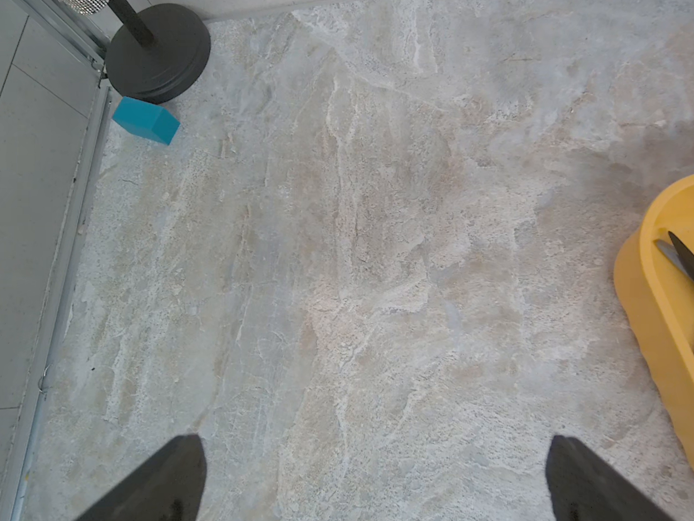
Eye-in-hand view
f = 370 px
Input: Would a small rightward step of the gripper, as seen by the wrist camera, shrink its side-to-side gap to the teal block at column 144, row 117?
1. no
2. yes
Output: 1
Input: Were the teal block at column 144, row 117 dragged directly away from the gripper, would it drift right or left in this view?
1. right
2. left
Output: 2
